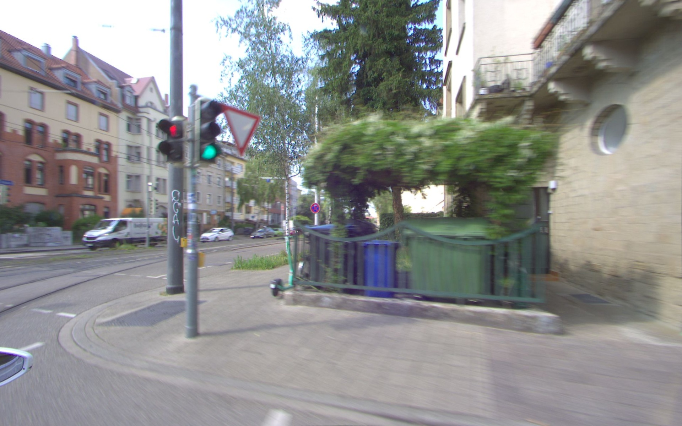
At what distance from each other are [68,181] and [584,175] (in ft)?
134

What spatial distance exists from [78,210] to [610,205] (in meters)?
40.6

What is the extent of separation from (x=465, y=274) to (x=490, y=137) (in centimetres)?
197

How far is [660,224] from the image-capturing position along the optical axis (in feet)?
17.5

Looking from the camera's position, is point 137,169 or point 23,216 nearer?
point 23,216

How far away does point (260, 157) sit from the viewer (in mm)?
14174

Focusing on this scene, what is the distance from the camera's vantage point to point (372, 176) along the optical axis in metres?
5.81

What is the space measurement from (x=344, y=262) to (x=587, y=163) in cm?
569

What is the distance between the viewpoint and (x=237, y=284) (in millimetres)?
8572

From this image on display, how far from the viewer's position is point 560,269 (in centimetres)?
882

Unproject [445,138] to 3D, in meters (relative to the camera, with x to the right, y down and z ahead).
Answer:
(1.59, -1.18, 5.32)

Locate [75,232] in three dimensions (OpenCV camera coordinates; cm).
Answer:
(-2459, 114, 3218)

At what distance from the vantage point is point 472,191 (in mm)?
8665

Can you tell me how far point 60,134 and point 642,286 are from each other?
4379 cm

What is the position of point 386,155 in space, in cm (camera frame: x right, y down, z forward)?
(70, -96, 541)

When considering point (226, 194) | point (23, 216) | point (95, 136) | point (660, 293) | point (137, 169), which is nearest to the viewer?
point (660, 293)

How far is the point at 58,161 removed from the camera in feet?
110

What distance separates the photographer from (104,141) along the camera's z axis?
3886cm

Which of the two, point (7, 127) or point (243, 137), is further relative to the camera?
point (7, 127)

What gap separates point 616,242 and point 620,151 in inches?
63.3

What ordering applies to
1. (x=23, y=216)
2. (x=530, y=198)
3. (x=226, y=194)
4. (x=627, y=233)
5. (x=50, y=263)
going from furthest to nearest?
(x=226, y=194)
(x=23, y=216)
(x=50, y=263)
(x=627, y=233)
(x=530, y=198)

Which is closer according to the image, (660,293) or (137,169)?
(660,293)

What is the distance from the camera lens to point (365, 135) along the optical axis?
18.7 feet
